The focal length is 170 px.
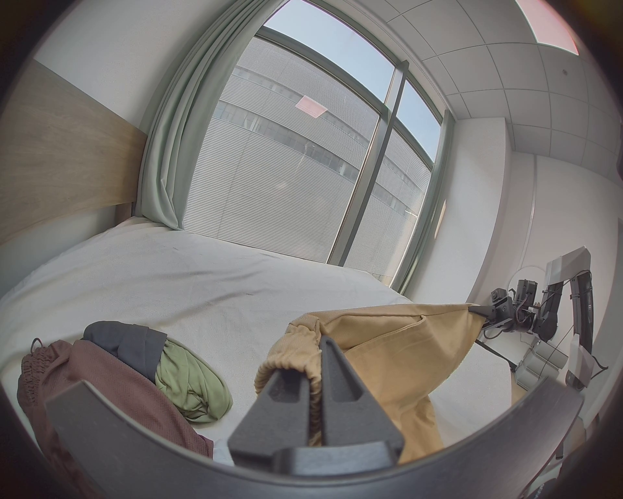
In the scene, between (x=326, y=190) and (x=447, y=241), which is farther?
(x=447, y=241)

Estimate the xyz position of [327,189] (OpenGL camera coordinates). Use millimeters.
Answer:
(141, 521, -1397)

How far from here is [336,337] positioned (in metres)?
0.095

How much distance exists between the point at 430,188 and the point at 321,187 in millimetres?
1450

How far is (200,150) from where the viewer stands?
2.506ft

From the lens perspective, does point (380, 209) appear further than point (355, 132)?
Yes

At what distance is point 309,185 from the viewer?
51.65 inches

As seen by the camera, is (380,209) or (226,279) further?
(380,209)

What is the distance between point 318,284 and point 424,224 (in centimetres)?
165.8

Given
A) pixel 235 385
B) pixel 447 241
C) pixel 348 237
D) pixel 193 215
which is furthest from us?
pixel 447 241

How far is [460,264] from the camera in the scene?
147.9 centimetres

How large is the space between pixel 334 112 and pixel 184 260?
1.545 meters

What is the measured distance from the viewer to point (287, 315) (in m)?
0.510

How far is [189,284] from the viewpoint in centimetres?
43.6

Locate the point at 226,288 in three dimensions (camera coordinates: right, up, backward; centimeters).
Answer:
(-27.9, -12.6, -51.2)

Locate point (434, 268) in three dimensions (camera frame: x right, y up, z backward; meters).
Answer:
(1.467, -0.217, -1.722)

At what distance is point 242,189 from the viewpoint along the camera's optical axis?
42.87 inches

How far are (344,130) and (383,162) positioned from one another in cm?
49.2

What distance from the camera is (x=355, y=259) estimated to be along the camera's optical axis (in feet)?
5.369

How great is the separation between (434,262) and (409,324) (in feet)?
6.988

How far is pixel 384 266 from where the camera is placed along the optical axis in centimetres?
189.9

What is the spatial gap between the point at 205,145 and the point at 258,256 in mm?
824

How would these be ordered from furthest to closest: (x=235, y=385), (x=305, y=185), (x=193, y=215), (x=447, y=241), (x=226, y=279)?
1. (x=447, y=241)
2. (x=305, y=185)
3. (x=193, y=215)
4. (x=226, y=279)
5. (x=235, y=385)
